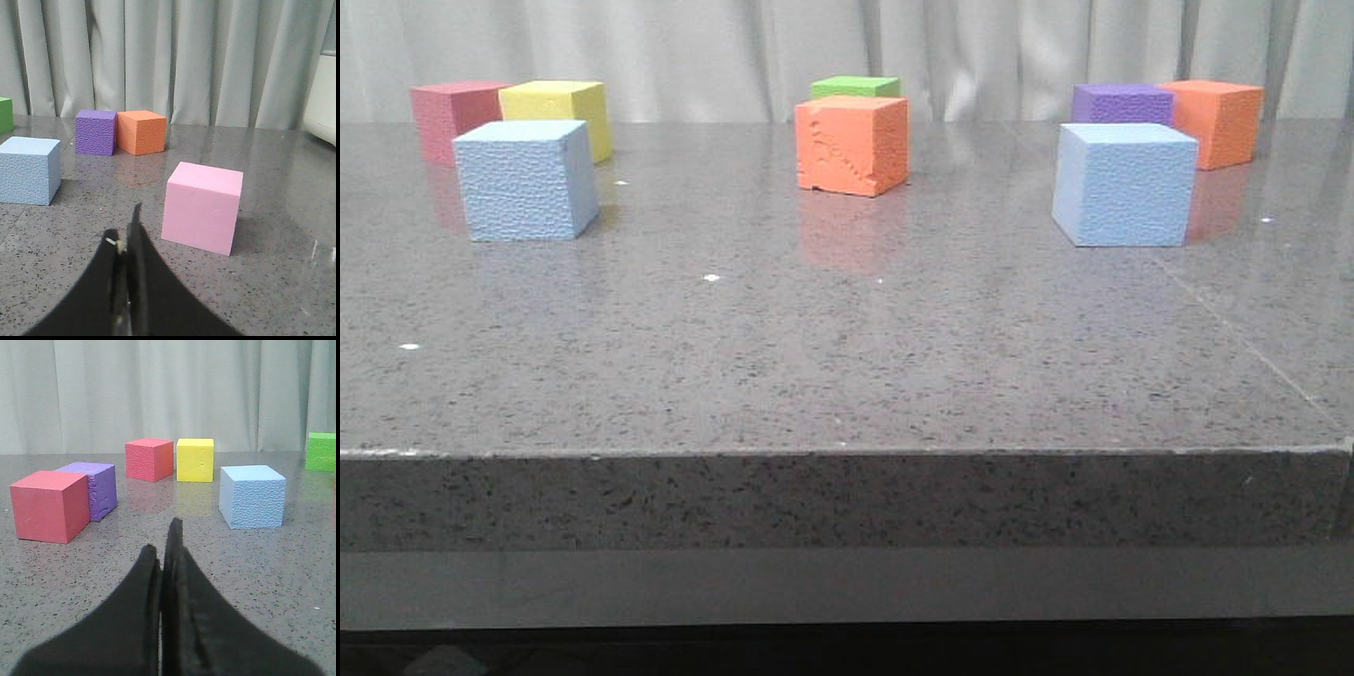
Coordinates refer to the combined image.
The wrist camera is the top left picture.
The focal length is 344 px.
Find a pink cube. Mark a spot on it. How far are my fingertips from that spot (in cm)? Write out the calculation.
Where the fingertips would meet: at (127, 254), depth ~ 11.7 cm
Pink cube: at (202, 207), depth ~ 30.0 cm
Forward = object depth - fingertip depth = 30.0 - 11.7 = 18.3 cm
Right of the fingertips ~ 7.0 cm
Down from the fingertips ~ 0.9 cm
Total distance = sqrt(forward**2 + right**2 + down**2) = sqrt(18.3**2 + 7.0**2 + 0.9**2) = 19.6 cm
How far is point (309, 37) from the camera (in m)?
0.712
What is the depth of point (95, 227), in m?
0.339
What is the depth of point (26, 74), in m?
0.765
